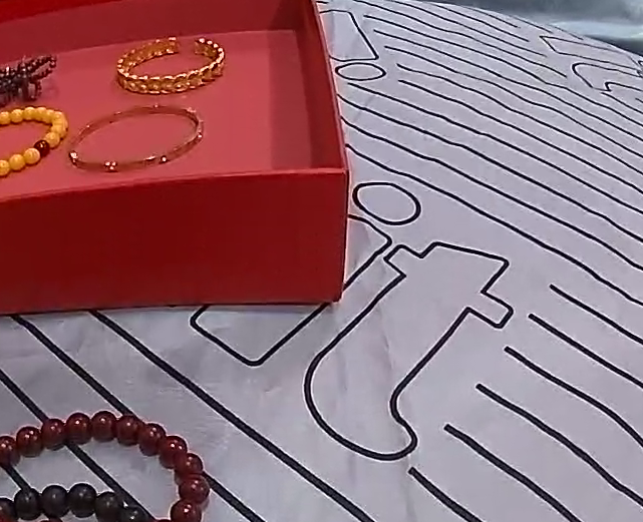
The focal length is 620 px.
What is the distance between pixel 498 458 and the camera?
0.526 ft

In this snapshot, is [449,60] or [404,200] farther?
[449,60]

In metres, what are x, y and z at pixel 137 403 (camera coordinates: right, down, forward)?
(-0.053, 0.040, 0.169)

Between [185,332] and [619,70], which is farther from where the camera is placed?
[619,70]

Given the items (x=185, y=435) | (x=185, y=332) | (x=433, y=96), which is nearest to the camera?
(x=185, y=435)

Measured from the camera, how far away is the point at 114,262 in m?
0.176

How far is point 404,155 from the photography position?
26.3 centimetres

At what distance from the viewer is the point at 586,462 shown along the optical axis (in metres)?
0.161

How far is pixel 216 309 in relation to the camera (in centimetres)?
19.5

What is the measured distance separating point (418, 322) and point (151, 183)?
92mm

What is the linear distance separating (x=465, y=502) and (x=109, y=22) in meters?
0.330

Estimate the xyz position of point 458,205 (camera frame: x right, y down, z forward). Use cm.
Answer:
(5.4, -2.3, 23.9)

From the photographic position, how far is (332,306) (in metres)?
0.199

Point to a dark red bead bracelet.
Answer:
[82,492]

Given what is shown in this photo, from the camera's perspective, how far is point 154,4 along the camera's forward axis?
1.131 feet

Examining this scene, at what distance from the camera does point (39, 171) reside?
0.837 ft

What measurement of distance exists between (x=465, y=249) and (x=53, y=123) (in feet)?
0.649

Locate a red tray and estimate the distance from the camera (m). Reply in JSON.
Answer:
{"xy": [32, 272], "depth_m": 0.176}

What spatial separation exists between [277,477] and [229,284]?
0.202ft
